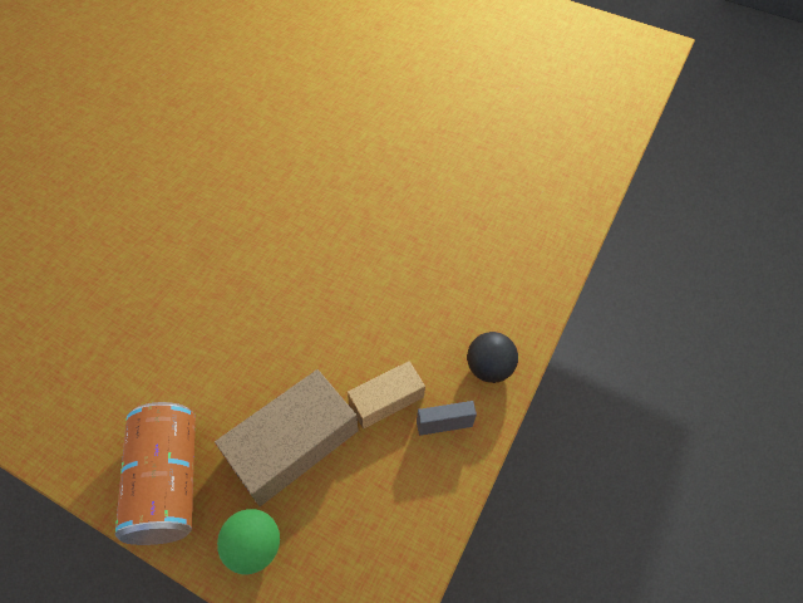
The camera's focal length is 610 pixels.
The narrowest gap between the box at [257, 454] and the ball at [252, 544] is 1.0cm.
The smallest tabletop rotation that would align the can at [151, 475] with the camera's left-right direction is 82°.
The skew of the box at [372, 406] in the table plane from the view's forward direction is 58°.
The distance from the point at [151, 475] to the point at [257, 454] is 9.7cm.
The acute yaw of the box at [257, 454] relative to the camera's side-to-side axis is 40°.
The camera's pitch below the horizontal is 57°.
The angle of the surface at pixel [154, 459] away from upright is 78°.
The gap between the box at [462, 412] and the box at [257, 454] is 6.4cm.
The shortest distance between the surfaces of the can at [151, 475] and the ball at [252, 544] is 2.8cm.
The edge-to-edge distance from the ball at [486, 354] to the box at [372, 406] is 5.6cm.
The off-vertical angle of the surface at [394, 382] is 90°.
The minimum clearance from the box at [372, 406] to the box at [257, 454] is 0.6cm.
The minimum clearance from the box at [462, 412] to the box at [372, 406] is 2.1cm.
